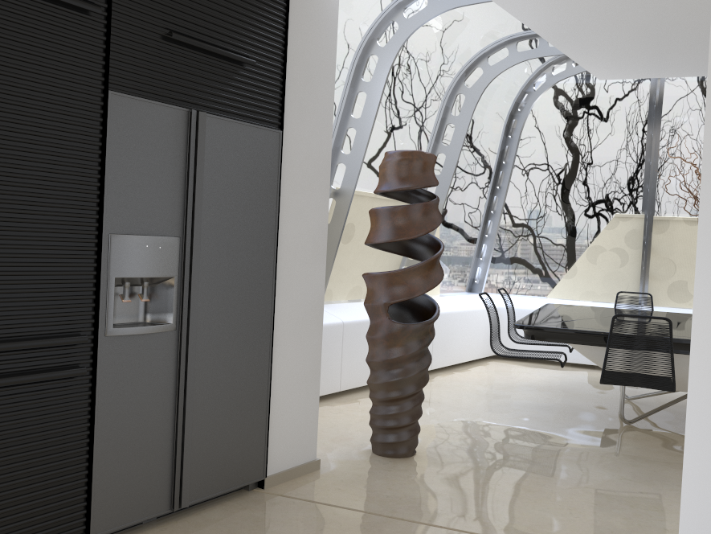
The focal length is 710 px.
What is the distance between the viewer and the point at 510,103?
7966 millimetres

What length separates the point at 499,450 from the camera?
4.54 meters

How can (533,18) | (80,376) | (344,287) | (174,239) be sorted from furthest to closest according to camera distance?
1. (344,287)
2. (533,18)
3. (174,239)
4. (80,376)

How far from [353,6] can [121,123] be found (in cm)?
298

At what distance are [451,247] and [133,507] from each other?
5.74 m

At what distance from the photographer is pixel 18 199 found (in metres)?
2.45

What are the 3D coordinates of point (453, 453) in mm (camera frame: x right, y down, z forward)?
(605, 1150, 4430)

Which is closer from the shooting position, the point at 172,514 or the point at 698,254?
the point at 698,254

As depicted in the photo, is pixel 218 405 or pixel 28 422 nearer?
pixel 28 422

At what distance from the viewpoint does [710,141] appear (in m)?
1.59

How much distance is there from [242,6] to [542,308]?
14.0 ft

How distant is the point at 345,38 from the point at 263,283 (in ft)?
8.87

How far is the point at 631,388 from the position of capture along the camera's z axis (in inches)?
274

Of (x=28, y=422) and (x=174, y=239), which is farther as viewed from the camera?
(x=174, y=239)

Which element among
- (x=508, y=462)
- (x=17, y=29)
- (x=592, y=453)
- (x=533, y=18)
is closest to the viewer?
(x=17, y=29)

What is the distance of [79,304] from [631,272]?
6935mm

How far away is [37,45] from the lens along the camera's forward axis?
8.08 feet

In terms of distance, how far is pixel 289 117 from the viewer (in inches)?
142

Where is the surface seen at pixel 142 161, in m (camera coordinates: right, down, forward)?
(-0.86, -0.43, 2.86)

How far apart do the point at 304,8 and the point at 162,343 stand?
1.86 meters

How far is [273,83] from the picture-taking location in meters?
3.47

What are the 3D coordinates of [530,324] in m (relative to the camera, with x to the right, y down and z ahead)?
(1.22, 0.40, 5.02)

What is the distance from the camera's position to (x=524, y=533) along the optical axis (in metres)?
3.23
